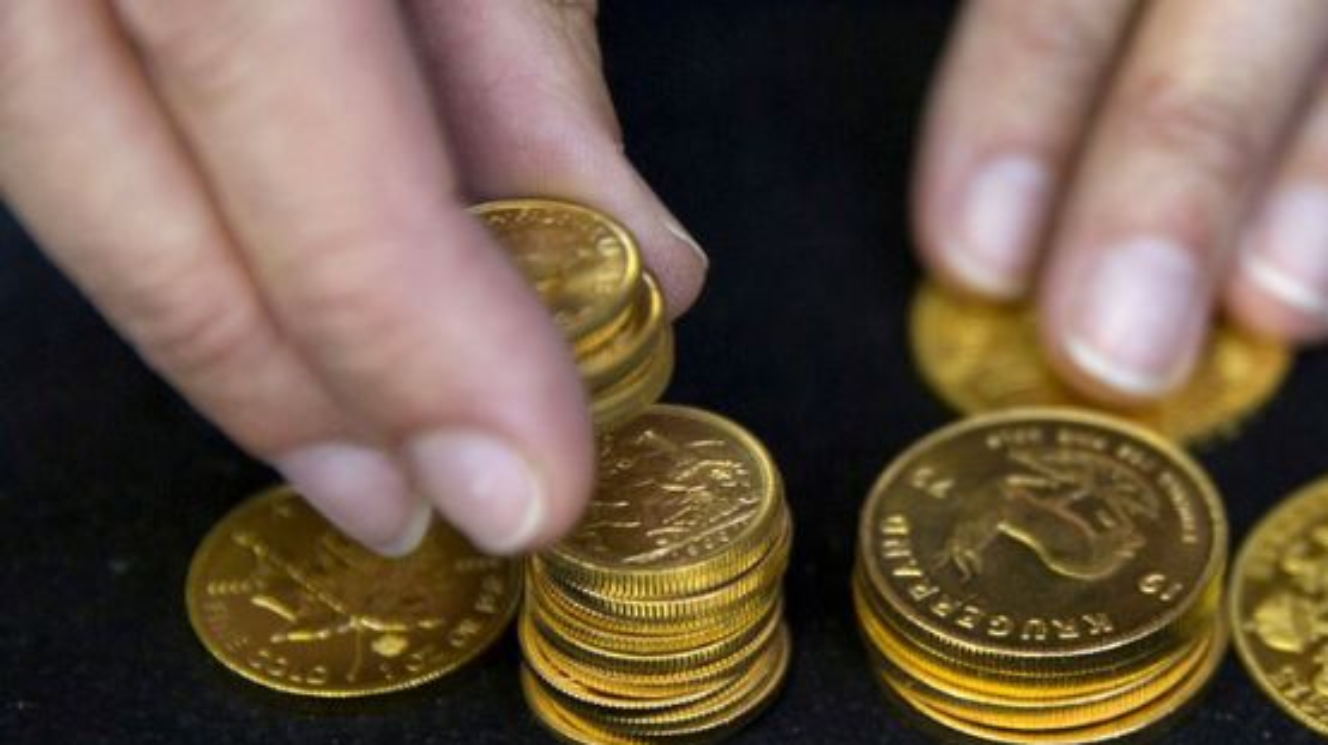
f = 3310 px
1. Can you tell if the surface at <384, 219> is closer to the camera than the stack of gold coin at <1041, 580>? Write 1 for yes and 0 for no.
1
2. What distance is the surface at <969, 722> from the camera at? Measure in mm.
294
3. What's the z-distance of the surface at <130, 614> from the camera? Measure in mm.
308
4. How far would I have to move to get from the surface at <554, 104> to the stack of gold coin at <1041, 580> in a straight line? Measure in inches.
2.4
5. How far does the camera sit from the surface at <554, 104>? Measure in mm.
288
